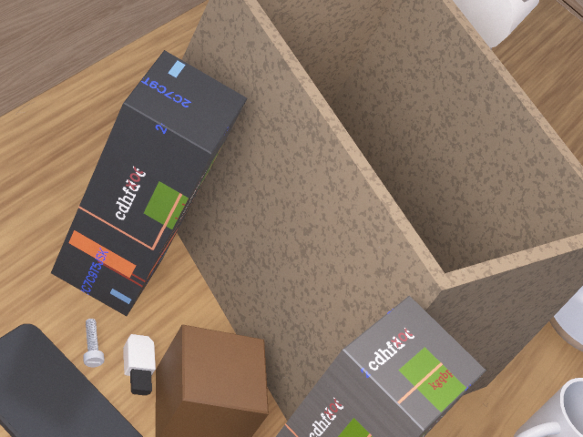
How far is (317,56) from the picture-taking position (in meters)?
1.054

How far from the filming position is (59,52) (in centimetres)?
238.5

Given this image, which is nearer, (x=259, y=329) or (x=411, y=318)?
(x=411, y=318)

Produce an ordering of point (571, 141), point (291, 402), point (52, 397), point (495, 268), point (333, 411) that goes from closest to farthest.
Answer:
point (333, 411)
point (495, 268)
point (52, 397)
point (291, 402)
point (571, 141)

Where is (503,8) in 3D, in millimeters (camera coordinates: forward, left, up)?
(1121, -194, 192)

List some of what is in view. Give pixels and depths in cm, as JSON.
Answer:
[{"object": "box", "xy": [146, 180], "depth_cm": 85.3}, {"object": "bolt", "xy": [93, 350], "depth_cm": 90.2}]

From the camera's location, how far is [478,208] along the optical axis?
3.313 feet

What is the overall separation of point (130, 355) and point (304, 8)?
1.013ft

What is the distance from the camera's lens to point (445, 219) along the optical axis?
41.06 inches

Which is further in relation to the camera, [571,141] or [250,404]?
[571,141]

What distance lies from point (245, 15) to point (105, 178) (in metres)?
0.159

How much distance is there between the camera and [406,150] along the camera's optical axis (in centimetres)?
106.5

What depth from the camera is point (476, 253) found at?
3.350ft

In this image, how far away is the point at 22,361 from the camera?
0.880 m

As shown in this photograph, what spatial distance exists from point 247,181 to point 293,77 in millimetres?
105

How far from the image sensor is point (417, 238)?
0.807m

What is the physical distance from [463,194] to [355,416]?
321 mm

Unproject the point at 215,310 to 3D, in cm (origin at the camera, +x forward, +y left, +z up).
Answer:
(99.1, 6.1, -7.5)
